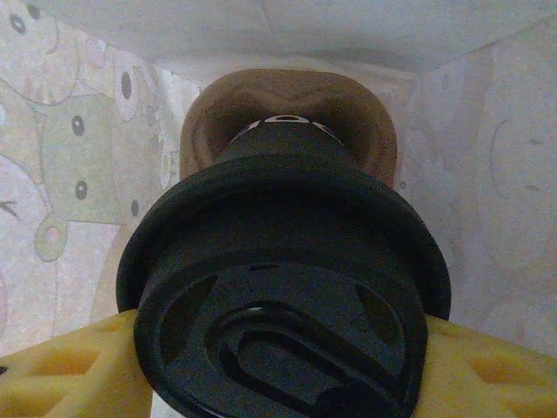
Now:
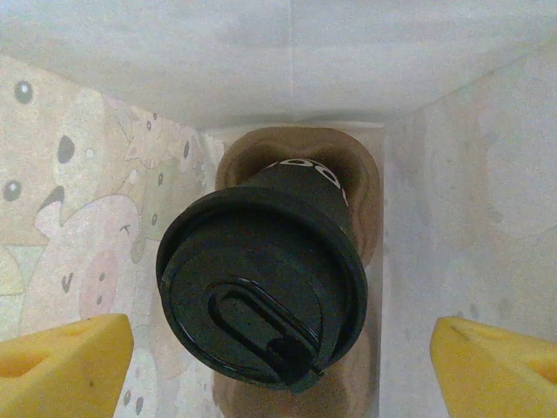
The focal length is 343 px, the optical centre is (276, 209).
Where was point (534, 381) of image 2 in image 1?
on the gripper
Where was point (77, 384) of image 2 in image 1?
on the gripper
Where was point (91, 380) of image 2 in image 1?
on the gripper
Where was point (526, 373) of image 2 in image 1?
on the gripper
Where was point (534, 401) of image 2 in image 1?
on the gripper
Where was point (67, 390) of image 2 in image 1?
on the gripper
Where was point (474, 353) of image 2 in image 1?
on the gripper
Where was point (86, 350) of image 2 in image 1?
on the gripper
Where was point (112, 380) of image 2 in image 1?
on the gripper
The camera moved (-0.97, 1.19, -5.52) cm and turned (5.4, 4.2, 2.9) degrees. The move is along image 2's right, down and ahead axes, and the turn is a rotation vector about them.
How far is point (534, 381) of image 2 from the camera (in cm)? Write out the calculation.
Same point in image 1: it moves with the camera, so can't triangulate
Depth by eye ≈ 6.0 cm
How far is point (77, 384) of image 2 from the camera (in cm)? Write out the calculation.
Same point in image 1: it moves with the camera, so can't triangulate
Depth by eye ≈ 7.1 cm
